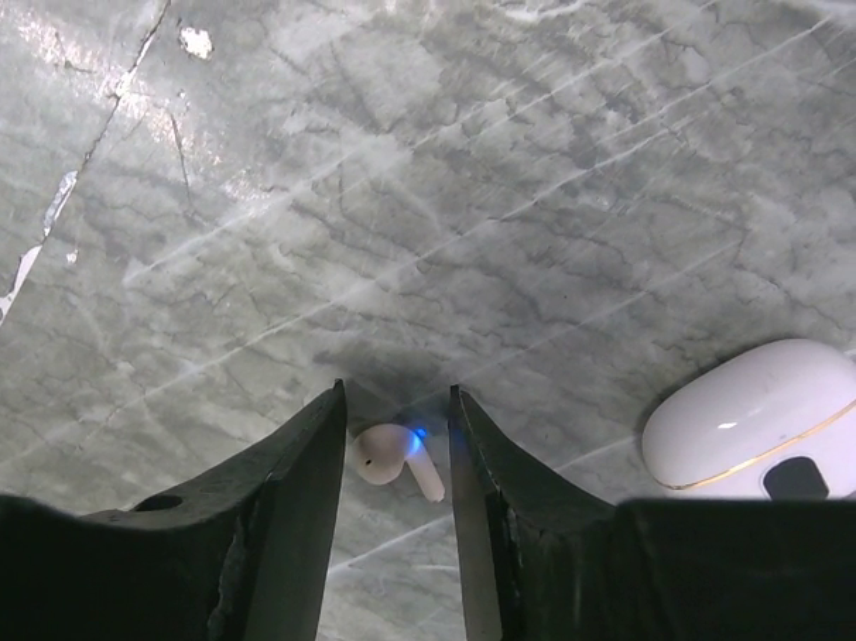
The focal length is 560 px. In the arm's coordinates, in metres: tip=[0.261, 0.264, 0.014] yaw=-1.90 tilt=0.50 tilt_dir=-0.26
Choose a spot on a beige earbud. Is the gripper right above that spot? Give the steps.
Beige earbud: at (383, 445)
Where the gripper would land: (395, 400)
Gap right in the picture: about -0.002 m
Gap up in the picture: about -0.009 m
Picture right, in the arm's axes = (cos(yaw), sin(yaw)) = (cos(-1.90), sin(-1.90)) = (-0.323, -0.946)
Picture up, in the arm's axes = (-sin(yaw), cos(yaw)) = (0.946, -0.323)
Move = gap right * picture right + gap up * picture up = -0.002 * (-0.323, -0.946) + (-0.009) * (0.946, -0.323) = (-0.008, 0.005) m
Goal = tip + move = (0.261, 0.264) + (-0.008, 0.005) = (0.253, 0.269) m
Distance to move = sqrt((-0.008)^2 + 0.005^2) = 0.009 m
Lined up (within 0.02 m)? 0.009 < 0.02, so yes
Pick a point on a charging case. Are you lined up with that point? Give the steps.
Charging case: at (763, 427)
Where the gripper would land: (395, 400)
Gap right in the picture: about 0.087 m
Gap up in the picture: about 0.006 m, ignoring height (the point only appears below the landing spot because of the viewpoint)
Picture right, in the arm's axes = (cos(yaw), sin(yaw)) = (cos(-1.90), sin(-1.90)) = (-0.323, -0.946)
Picture up, in the arm's axes = (-sin(yaw), cos(yaw)) = (0.946, -0.323)
Move = gap right * picture right + gap up * picture up = 0.087 * (-0.323, -0.946) + 0.006 * (0.946, -0.323) = (-0.022, -0.084) m
Goal = tip + move = (0.261, 0.264) + (-0.022, -0.084) = (0.239, 0.180) m
Distance to move = sqrt((-0.022)^2 + (-0.084)^2) = 0.087 m
Lined up (within 0.02 m)? 0.087 >= 0.02, so no
